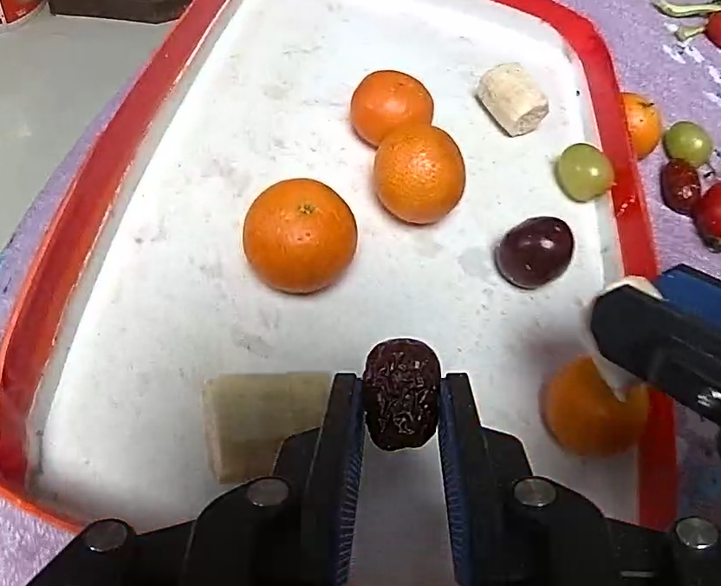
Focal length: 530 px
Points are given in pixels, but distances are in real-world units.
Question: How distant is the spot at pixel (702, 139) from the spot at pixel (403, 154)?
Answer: 19 cm.

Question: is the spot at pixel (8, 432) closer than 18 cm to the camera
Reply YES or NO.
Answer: YES.

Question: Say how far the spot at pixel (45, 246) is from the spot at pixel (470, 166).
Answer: 17 cm.

